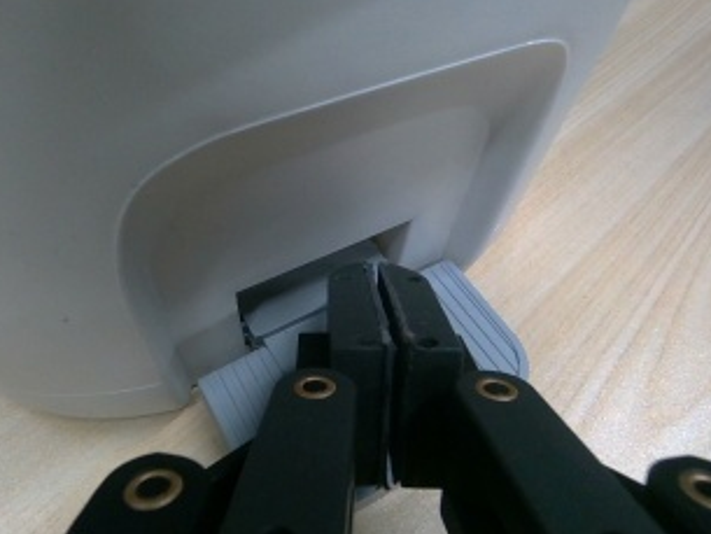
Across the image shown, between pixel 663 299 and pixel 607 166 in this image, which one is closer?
pixel 663 299

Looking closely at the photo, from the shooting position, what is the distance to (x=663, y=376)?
130 mm

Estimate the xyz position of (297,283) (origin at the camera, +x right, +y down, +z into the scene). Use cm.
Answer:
(-1.2, 0.3, 10.4)

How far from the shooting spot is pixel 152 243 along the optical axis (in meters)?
0.07

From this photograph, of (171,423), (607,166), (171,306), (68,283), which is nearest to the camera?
(68,283)

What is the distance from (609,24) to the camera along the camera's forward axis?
85 millimetres

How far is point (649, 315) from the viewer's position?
14.1cm

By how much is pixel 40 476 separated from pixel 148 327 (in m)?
0.06

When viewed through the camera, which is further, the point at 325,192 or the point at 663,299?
the point at 663,299

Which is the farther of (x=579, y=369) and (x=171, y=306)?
(x=579, y=369)

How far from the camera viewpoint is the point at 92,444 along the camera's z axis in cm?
10.7

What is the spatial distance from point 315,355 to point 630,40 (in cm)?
22.7

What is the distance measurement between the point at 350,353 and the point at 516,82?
50 mm

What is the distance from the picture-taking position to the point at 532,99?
0.290 feet

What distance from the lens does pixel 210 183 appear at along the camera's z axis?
0.213 feet

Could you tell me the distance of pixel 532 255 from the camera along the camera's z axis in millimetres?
151

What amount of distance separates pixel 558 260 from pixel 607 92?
9.5 cm

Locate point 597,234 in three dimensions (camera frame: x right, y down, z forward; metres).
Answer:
(0.074, -0.010, 0.158)

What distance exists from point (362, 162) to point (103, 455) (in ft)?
0.27

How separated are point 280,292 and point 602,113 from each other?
157 millimetres

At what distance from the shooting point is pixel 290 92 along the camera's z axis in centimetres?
5.4

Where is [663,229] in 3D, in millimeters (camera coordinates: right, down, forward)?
(95, -11, 161)

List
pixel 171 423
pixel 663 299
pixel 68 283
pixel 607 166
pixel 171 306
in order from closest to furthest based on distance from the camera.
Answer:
pixel 68 283
pixel 171 306
pixel 171 423
pixel 663 299
pixel 607 166
